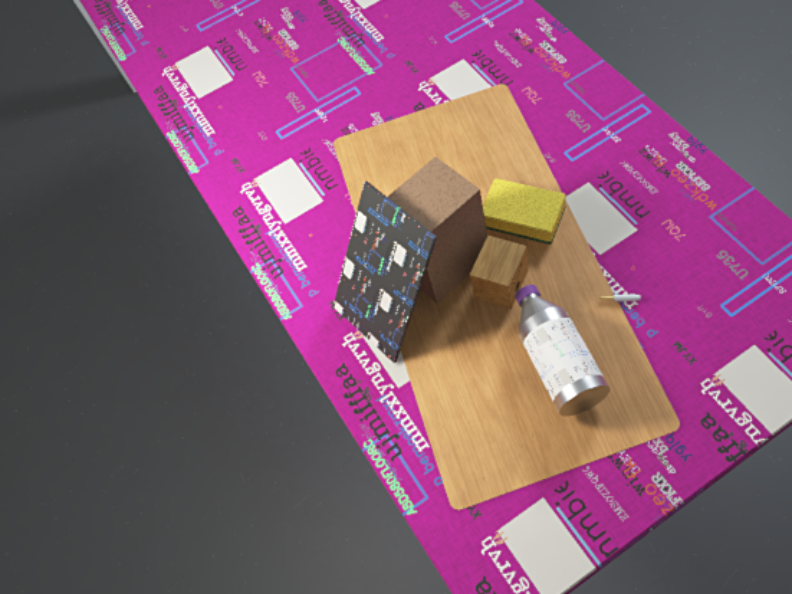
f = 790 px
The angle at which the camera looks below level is 58°.
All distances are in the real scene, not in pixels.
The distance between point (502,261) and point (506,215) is 10 centimetres.
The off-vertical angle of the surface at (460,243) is 0°.
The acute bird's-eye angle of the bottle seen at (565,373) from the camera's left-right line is 70°.
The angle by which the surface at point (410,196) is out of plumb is 90°.
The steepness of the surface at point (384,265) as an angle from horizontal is 58°.
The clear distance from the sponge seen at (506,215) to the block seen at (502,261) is 4 centimetres.
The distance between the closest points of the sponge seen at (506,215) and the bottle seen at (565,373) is 9 centimetres.
